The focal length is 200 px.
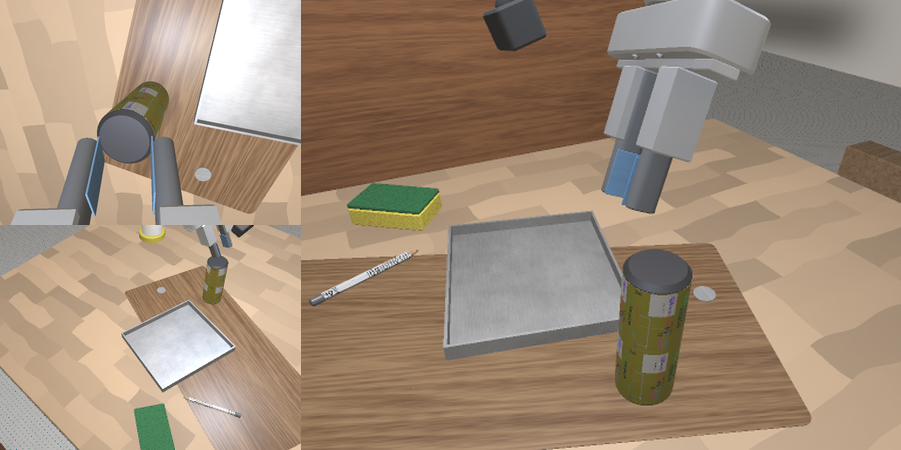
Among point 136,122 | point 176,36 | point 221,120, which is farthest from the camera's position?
point 221,120

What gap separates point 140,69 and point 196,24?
9.3 centimetres

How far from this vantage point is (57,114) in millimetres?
339

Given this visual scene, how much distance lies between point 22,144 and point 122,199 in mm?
211

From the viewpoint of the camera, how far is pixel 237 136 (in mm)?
294

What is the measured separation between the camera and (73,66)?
12.01 inches

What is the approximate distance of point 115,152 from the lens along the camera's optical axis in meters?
0.18

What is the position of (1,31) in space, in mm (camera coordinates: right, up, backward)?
(-227, 124, -308)

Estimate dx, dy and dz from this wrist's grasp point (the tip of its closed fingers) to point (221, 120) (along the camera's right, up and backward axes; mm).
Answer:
(114, 10, -170)

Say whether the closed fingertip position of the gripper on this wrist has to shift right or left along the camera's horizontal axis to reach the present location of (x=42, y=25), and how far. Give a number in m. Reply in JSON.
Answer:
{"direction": "left", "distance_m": 0.142}

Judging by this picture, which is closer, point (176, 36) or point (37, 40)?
point (176, 36)

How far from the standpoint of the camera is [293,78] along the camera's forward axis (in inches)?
9.97

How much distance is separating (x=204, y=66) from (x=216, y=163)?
15.1 centimetres

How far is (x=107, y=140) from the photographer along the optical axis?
17.8 cm

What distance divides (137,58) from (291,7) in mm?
192

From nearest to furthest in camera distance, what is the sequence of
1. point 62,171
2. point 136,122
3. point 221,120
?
point 136,122 < point 221,120 < point 62,171

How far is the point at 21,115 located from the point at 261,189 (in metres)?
0.42

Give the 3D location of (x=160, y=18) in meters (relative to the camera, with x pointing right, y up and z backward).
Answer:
(0.013, 0.121, -0.261)

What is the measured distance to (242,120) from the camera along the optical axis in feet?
0.93

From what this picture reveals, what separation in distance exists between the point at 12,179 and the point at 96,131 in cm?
22.8

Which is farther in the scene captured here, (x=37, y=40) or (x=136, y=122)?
(x=37, y=40)

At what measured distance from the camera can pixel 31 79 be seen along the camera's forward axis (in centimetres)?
32.6

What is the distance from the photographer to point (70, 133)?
347 millimetres

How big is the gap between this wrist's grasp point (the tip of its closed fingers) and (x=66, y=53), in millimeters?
239

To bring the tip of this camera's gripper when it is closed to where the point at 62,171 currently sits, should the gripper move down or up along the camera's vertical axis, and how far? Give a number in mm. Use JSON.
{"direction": "down", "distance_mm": 89}

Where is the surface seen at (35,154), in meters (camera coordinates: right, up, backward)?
(-0.214, -0.078, -0.377)
